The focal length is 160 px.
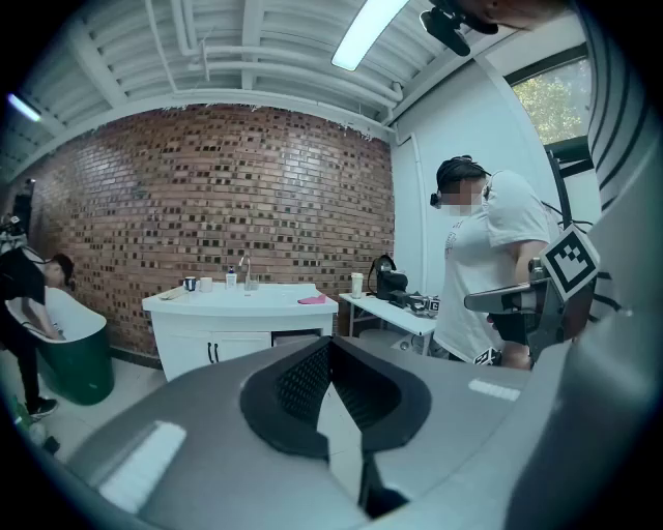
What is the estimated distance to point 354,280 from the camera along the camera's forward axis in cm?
115.6

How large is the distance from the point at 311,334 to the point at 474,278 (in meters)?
0.820

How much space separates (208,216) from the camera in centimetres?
96.3

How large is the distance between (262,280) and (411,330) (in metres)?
1.044

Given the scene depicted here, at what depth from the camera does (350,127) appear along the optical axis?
1424 mm

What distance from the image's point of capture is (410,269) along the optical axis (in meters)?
1.449

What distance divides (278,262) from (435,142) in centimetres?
181.0

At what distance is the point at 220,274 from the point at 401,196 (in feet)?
6.130

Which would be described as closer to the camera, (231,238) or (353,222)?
(231,238)

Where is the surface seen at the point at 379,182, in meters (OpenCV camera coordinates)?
(0.523, -0.887, 1.572)

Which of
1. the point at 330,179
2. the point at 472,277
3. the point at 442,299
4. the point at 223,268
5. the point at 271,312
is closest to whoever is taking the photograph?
the point at 472,277

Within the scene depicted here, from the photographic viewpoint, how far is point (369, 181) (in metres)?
1.513

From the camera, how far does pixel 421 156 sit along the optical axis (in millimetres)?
1270

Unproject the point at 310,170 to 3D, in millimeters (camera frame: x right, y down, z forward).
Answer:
(-193, -824, 1259)

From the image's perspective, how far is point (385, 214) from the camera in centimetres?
160.5

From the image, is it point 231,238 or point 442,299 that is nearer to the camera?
point 442,299

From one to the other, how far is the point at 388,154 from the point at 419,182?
66.4 centimetres

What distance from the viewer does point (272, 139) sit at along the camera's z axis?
111.1cm

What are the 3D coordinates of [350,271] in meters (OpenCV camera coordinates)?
(0.173, 0.081, 1.448)

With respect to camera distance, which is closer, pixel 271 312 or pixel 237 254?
pixel 271 312

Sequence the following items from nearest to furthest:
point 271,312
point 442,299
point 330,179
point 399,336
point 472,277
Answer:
point 472,277 → point 442,299 → point 271,312 → point 399,336 → point 330,179

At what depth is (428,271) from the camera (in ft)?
4.108

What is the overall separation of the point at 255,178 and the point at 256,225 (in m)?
0.386
